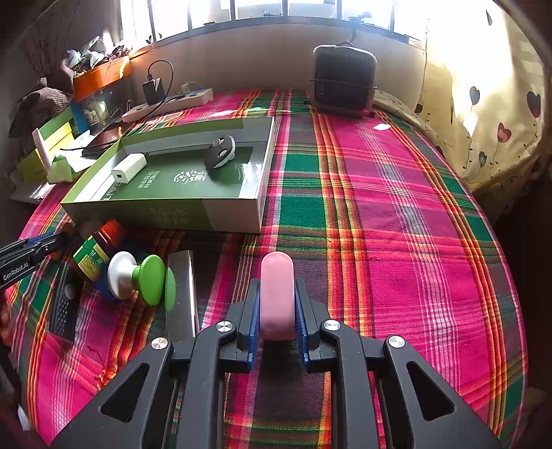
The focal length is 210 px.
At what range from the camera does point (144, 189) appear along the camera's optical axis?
0.661ft

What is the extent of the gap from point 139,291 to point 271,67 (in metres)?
0.580

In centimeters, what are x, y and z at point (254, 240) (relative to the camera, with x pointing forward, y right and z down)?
(15.5, -1.5, 0.6)

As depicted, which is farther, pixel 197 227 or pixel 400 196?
pixel 400 196

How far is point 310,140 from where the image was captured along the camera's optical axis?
0.838 feet

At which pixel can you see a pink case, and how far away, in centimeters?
[277,293], 10.4 centimeters

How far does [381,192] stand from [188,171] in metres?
0.204

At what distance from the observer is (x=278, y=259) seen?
0.113m

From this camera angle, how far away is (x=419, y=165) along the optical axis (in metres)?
0.225

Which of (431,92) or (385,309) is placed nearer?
(385,309)

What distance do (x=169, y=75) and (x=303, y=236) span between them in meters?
0.673

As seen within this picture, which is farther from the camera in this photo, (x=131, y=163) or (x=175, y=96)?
(x=175, y=96)

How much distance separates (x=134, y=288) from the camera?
10.9 cm

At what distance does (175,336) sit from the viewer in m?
0.102

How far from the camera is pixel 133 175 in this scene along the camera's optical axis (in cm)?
21.6

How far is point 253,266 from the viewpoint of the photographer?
0.466 ft

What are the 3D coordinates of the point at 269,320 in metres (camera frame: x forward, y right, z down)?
(0.098, -0.003, 0.044)

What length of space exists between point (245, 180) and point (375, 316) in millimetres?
162
